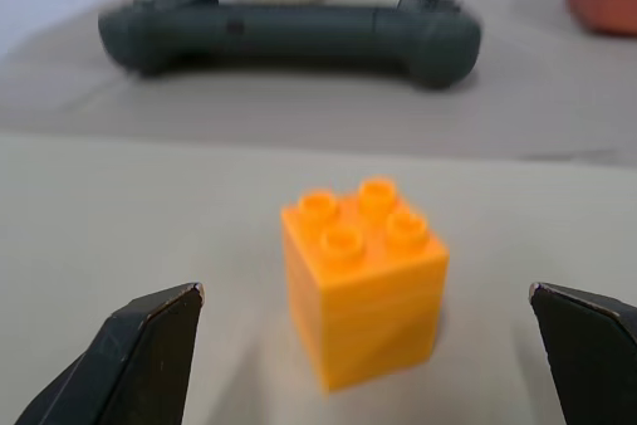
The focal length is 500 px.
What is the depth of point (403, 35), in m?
0.25
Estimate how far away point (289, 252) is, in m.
0.13
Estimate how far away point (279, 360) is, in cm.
13.5
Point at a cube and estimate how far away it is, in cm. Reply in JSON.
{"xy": [364, 282], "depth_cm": 10.8}
